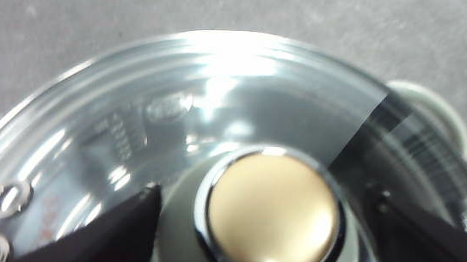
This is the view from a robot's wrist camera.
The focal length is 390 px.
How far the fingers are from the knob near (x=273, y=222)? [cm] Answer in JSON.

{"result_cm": 1.9}

